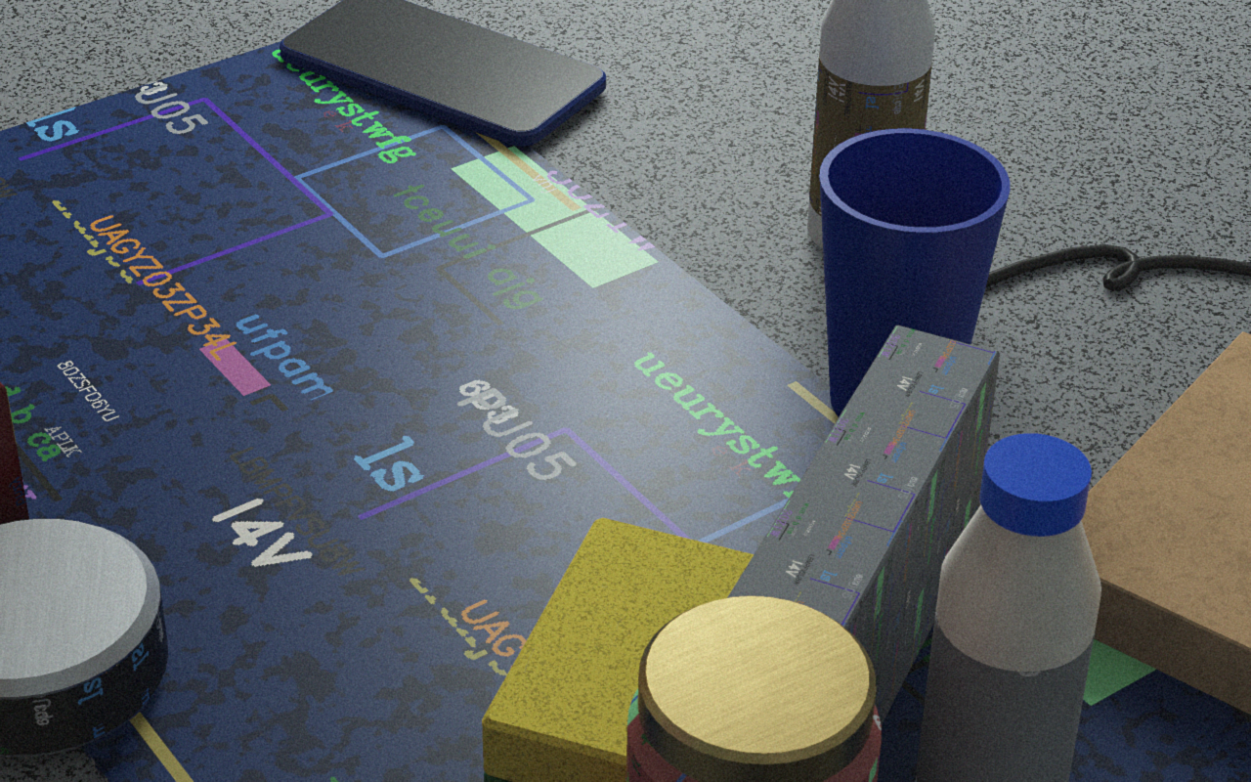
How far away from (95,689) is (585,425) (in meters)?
0.230

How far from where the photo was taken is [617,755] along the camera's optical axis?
762 millimetres

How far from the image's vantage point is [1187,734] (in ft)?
2.675

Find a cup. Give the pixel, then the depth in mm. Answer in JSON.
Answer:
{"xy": [902, 259], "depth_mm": 874}

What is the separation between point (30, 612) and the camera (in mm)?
803

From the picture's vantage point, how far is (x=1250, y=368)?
0.928 m

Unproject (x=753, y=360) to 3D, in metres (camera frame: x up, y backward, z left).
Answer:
(0.012, -0.973, -0.050)

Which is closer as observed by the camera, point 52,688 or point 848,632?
point 848,632

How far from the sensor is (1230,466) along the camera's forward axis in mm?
882

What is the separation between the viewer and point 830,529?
762 mm

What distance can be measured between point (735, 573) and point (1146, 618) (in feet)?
0.453

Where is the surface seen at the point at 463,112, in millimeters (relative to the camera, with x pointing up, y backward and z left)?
(123, -1101, 72)

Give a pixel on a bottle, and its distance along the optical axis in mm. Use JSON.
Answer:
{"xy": [1013, 623], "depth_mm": 708}

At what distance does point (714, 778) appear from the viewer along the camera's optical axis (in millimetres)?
641

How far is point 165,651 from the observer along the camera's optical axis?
0.826 meters

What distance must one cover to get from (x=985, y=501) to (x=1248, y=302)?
35.3 centimetres

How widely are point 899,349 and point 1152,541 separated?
11.1 cm

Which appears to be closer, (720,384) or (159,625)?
(159,625)

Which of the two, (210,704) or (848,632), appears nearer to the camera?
(848,632)
